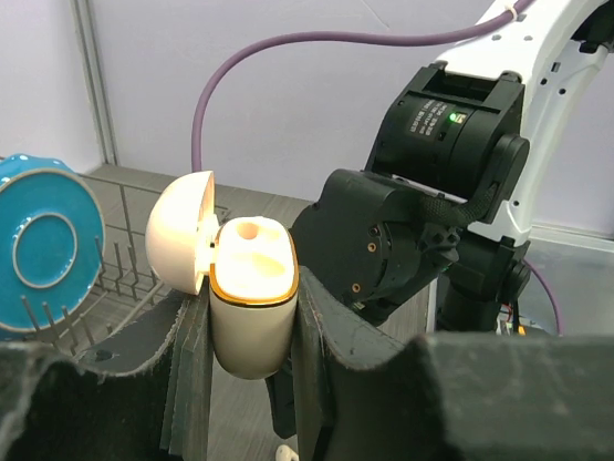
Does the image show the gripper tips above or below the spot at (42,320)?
above

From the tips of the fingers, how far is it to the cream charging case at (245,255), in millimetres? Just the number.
38

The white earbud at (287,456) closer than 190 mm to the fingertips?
no

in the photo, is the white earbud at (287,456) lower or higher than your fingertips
lower

